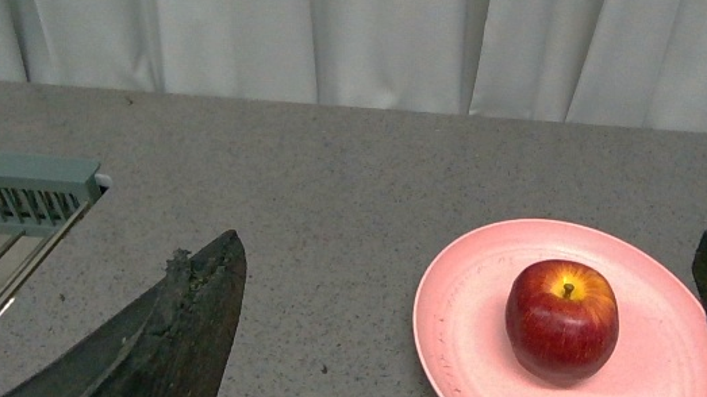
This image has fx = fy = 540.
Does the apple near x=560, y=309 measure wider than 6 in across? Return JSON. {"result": false}
